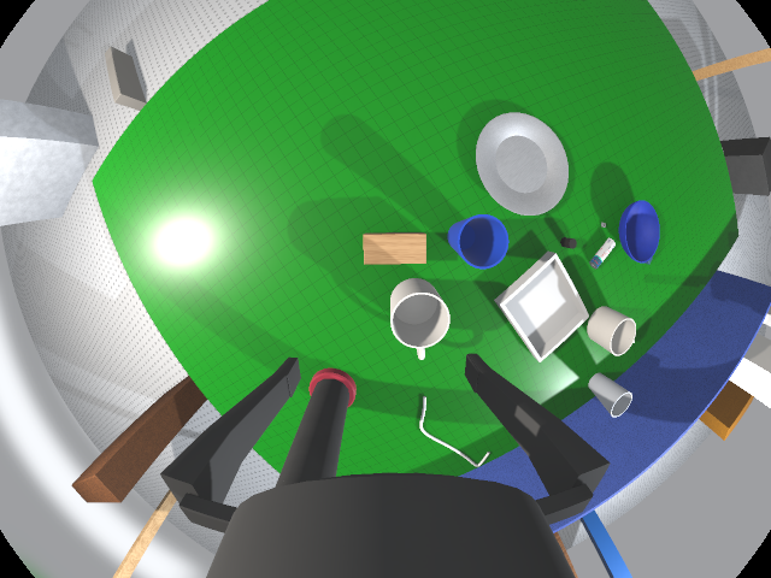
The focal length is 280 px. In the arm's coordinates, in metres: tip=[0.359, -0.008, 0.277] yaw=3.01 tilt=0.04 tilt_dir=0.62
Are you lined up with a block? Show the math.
Block: at (394, 248)
Going straight down, the gripper lands at: (386, 265)
Gap right in the image ≈ 0.013 m
Gap up in the image ≈ 0.032 m
Image right, in the arm's axes = (cos(yaw), sin(yaw)) = (cos(3.01), sin(3.01)) = (-0.991, 0.131)
Image up, in the arm's axes = (-sin(yaw), cos(yaw)) = (-0.131, -0.991)
Move = gap right * image right + gap up * image up = 0.013 * (-0.991, 0.131) + 0.032 * (-0.131, -0.991) = (-0.017, -0.030) m
New position = tip + move = (0.359, -0.008) + (-0.017, -0.030) = (0.342, -0.038) m
Distance to move = sqrt((-0.017)^2 + (-0.030)^2) = 0.034 m
Lined up (within 0.02 m)? 0.034 >= 0.02, so no
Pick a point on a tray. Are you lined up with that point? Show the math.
Tray: at (543, 306)
Going straight down, the gripper lands at: (386, 265)
Gap right in the image ≈ 0.297 m
Gap up in the image ≈ -0.077 m
Image right, in the arm's axes = (cos(yaw), sin(yaw)) = (cos(3.01), sin(3.01)) = (-0.991, 0.131)
Image up, in the arm's axes = (-sin(yaw), cos(yaw)) = (-0.131, -0.991)
Move = gap right * image right + gap up * image up = 0.297 * (-0.991, 0.131) + (-0.077) * (-0.131, -0.991) = (-0.284, 0.115) m
New position = tip + move = (0.359, -0.008) + (-0.284, 0.115) = (0.075, 0.107) m
Distance to move = sqrt((-0.284)^2 + 0.115^2) = 0.306 m
Lined up (within 0.02 m)? 0.306 >= 0.02, so no
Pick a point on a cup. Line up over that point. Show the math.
Cup: at (480, 240)
Going straight down, the gripper lands at: (386, 265)
Gap right in the image ≈ 0.150 m
Gap up in the image ≈ 0.044 m
Image right, in the arm's axes = (cos(yaw), sin(yaw)) = (cos(3.01), sin(3.01)) = (-0.991, 0.131)
Image up, in the arm's axes = (-sin(yaw), cos(yaw)) = (-0.131, -0.991)
Move = gap right * image right + gap up * image up = 0.150 * (-0.991, 0.131) + 0.044 * (-0.131, -0.991) = (-0.154, -0.024) m
New position = tip + move = (0.359, -0.008) + (-0.154, -0.024) = (0.205, -0.032) m
Distance to move = sqrt((-0.154)^2 + (-0.024)^2) = 0.156 m
Lined up already (within 0.02 m)? 0.156 >= 0.02, so no
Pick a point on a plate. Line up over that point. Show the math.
Plate: at (522, 164)
Going straight down, the gripper lands at: (386, 265)
Gap right in the image ≈ 0.237 m
Gap up in the image ≈ 0.179 m
Image right, in the arm's axes = (cos(yaw), sin(yaw)) = (cos(3.01), sin(3.01)) = (-0.991, 0.131)
Image up, in the arm's axes = (-sin(yaw), cos(yaw)) = (-0.131, -0.991)
Move = gap right * image right + gap up * image up = 0.237 * (-0.991, 0.131) + 0.179 * (-0.131, -0.991) = (-0.258, -0.146) m
New position = tip + move = (0.359, -0.008) + (-0.258, -0.146) = (0.101, -0.154) m
Distance to move = sqrt((-0.258)^2 + (-0.146)^2) = 0.296 m
Lined up already (within 0.02 m)? 0.296 >= 0.02, so no
